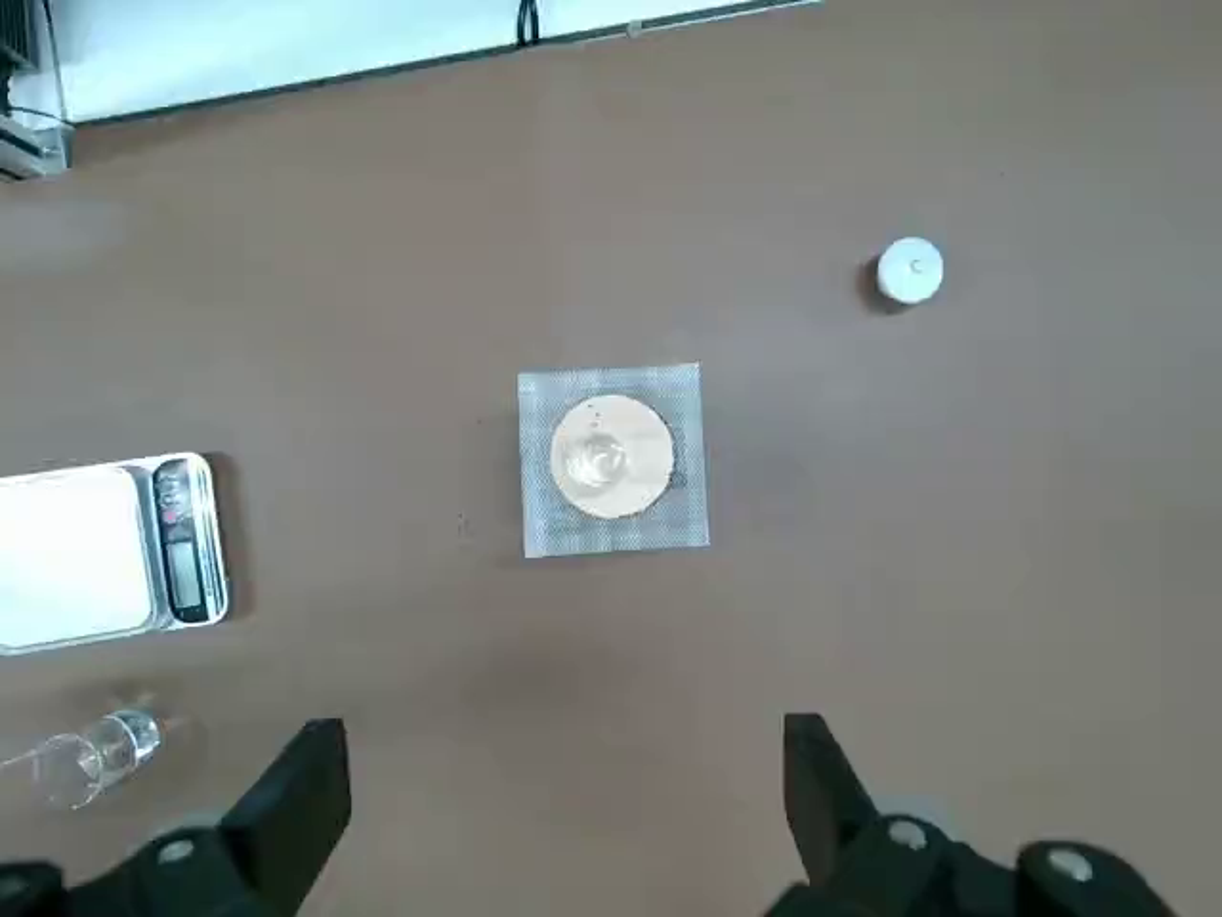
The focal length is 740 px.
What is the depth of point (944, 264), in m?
0.617
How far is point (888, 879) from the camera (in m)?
0.087
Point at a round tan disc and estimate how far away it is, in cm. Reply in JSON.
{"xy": [613, 447], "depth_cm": 49.9}
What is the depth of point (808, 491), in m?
0.622
